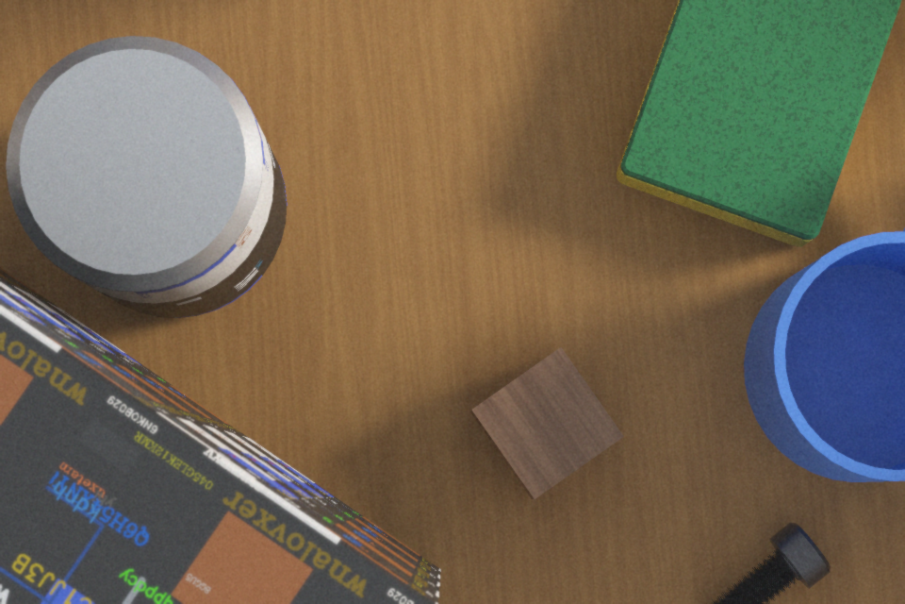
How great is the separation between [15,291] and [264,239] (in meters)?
0.092

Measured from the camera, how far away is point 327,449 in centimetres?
86.3

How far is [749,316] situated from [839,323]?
0.026 m

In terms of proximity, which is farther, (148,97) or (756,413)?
(756,413)

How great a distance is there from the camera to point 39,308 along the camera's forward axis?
0.734 m

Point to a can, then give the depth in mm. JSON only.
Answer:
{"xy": [147, 176], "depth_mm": 746}

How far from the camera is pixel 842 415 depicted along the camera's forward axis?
0.860 meters

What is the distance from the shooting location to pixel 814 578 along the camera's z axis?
84.6cm

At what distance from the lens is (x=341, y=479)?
0.863m

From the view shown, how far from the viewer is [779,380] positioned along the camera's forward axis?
0.785 m

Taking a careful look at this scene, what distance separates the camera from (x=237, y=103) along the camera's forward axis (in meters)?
0.749

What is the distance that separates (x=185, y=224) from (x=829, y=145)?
20.2 cm

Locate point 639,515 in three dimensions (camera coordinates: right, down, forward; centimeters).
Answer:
(5.5, 6.3, 86.2)

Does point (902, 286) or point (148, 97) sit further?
point (902, 286)

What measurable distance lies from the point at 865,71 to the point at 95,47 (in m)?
0.230

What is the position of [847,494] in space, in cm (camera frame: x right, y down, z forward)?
(11.7, 5.7, 86.3)

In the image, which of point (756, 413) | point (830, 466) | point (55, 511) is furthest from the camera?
point (756, 413)

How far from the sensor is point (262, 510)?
583 mm
